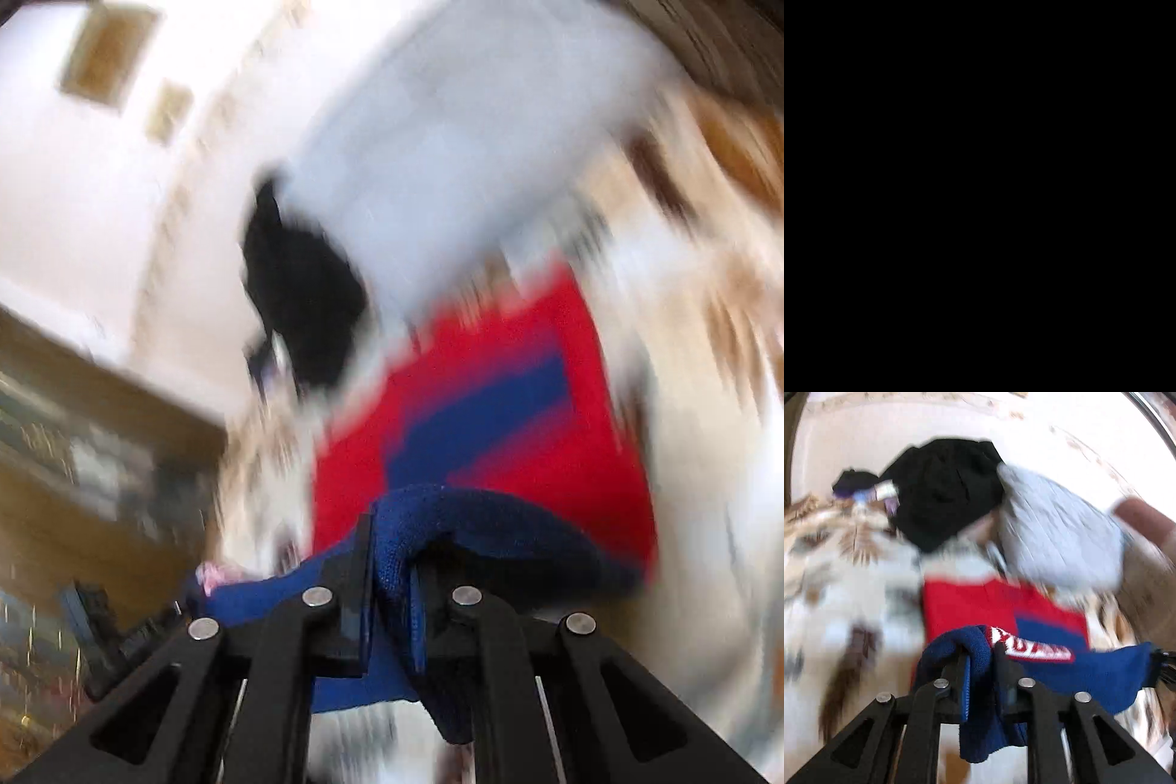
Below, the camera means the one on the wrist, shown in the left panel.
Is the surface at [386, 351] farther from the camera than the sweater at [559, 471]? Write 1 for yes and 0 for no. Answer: 1
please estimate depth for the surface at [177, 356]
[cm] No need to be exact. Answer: Around 127 cm.
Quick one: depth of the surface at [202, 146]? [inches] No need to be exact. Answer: About 27 in from the camera.
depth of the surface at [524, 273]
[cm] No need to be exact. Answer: 35 cm from the camera.
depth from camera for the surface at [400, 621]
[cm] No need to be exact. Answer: 8 cm or so.
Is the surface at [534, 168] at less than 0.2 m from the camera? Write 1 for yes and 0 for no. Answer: 0
